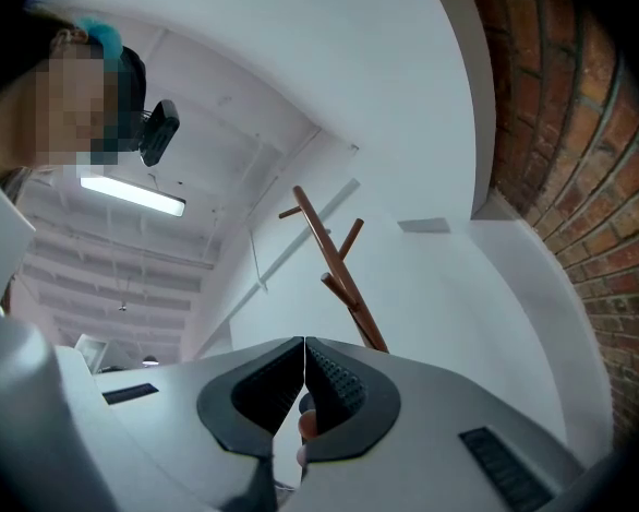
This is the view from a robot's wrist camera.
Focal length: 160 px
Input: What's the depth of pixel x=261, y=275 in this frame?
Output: about 1.50m
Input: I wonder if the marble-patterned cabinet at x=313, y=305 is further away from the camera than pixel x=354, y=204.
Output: no marble-patterned cabinet in this image
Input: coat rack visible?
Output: yes
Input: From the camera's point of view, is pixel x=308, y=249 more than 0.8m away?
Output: yes
